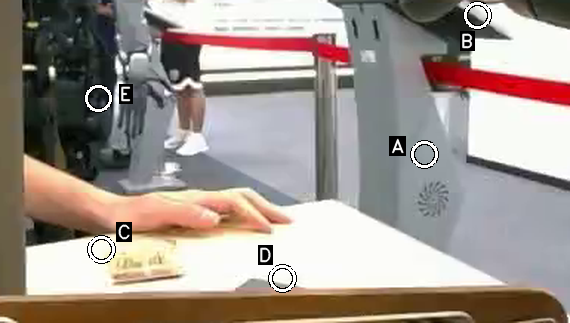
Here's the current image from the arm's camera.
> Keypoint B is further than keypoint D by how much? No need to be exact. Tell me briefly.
About 0.8 metres further away.
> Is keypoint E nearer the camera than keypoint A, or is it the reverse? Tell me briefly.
Keypoint A, it seems.
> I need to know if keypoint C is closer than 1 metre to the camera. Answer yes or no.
Yes
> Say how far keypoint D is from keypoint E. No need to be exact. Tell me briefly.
roughly 1.7 metres
